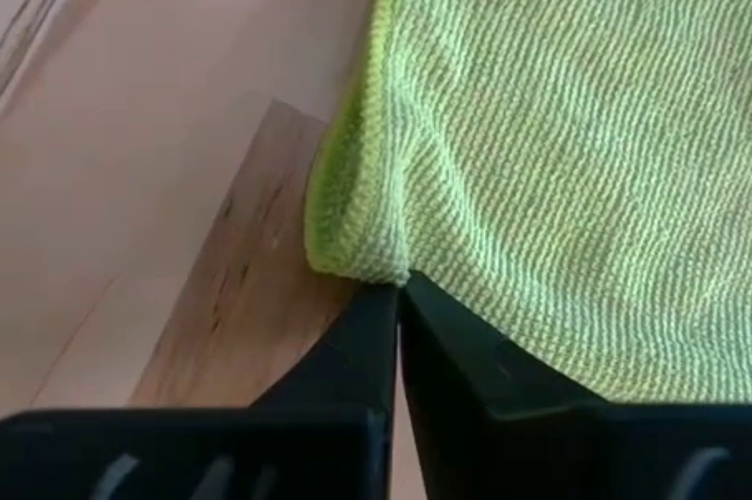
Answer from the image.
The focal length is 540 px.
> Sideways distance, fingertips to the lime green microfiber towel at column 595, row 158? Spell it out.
Four centimetres to the right
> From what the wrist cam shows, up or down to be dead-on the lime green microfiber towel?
Up
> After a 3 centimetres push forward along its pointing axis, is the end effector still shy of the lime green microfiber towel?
No
